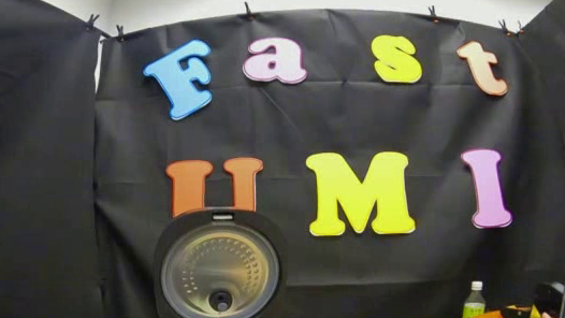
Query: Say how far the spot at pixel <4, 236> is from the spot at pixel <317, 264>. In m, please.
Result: 0.949
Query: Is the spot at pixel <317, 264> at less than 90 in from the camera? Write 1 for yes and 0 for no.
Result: 1
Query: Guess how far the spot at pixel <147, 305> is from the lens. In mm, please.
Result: 958
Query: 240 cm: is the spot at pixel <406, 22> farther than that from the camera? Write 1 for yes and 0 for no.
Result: 0
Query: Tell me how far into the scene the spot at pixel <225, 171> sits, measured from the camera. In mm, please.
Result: 1128
